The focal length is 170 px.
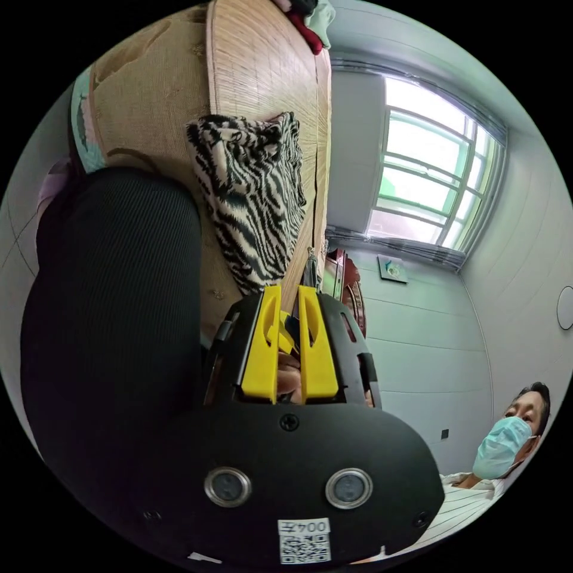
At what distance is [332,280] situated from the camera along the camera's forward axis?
2.137m

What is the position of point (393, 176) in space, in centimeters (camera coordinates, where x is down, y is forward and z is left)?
(-174.7, 191.1, -156.1)

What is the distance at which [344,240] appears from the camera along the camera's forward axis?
9.271 ft

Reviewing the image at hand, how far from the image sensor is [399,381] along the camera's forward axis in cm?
153.0

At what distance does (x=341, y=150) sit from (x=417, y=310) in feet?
8.340

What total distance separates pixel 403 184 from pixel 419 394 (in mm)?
2924

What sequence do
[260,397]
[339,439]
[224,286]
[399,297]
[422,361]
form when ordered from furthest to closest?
[399,297]
[422,361]
[224,286]
[260,397]
[339,439]

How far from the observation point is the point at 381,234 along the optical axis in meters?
2.696

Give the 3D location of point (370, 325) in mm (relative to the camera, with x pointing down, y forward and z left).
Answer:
(431, 1997, -1038)

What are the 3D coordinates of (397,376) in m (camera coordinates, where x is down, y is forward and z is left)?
(0.971, 1.568, -1.243)

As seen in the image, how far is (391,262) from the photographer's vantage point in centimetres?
265.9

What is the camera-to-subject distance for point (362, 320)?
1.933m

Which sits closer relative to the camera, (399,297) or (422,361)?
(422,361)

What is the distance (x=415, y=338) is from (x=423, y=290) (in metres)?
0.978

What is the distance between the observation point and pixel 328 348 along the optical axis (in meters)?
0.078

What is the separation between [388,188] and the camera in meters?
2.091

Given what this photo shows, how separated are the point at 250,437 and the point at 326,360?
0.151 ft

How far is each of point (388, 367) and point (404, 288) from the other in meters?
1.357

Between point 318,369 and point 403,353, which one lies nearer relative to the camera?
point 318,369

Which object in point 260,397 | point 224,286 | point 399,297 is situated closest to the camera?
point 260,397

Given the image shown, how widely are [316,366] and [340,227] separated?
10.024 ft

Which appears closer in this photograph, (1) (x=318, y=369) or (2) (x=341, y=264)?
(1) (x=318, y=369)

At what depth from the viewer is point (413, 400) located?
1364 mm
